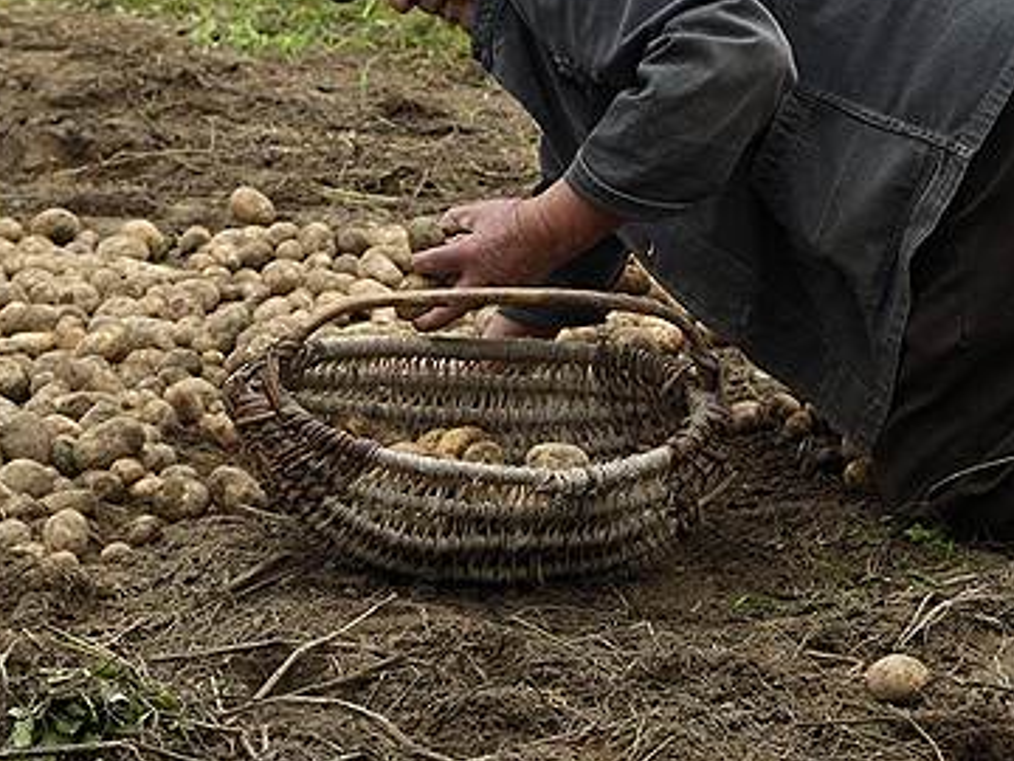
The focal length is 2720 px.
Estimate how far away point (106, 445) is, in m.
4.113
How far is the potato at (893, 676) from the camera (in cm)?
330.3
